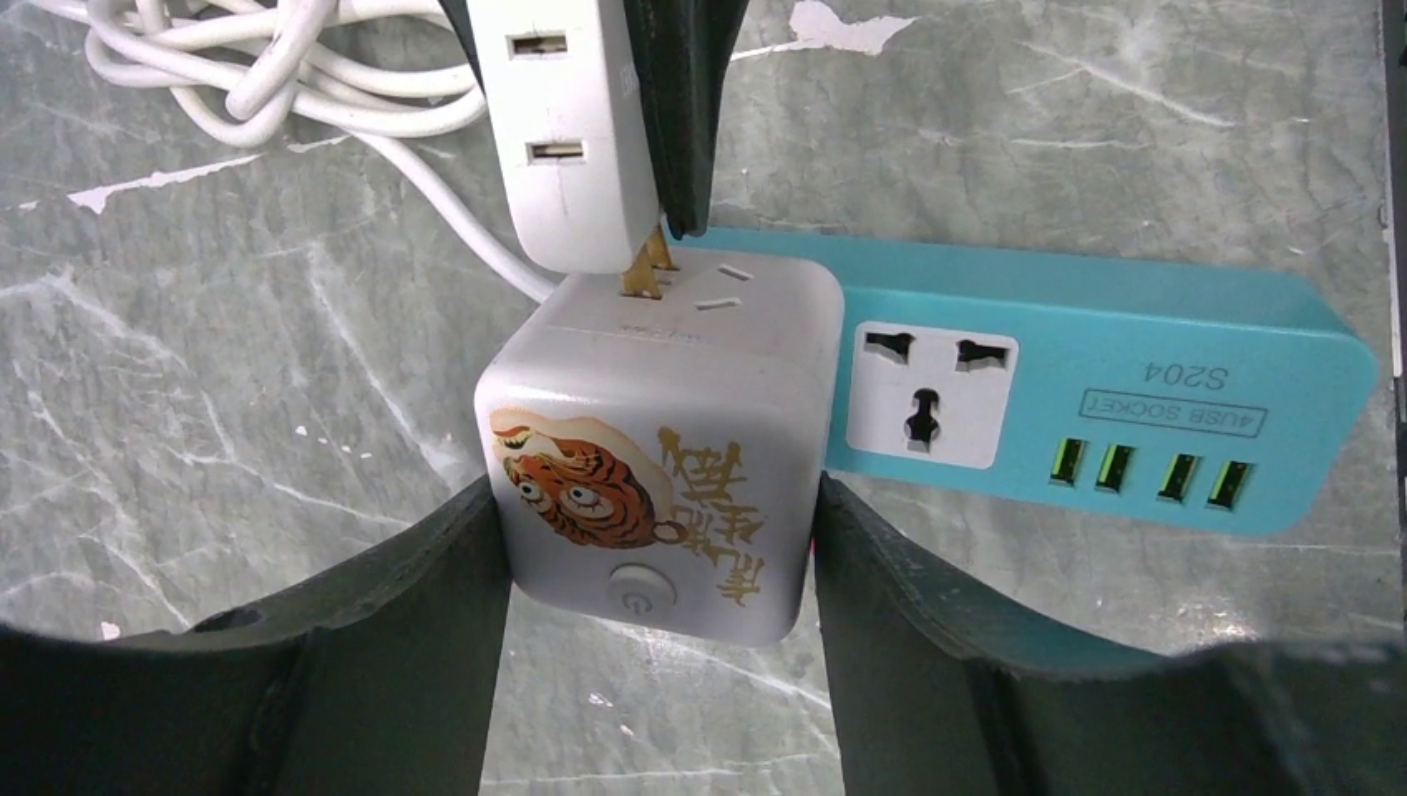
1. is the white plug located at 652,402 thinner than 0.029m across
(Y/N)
N
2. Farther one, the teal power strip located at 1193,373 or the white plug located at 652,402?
the teal power strip
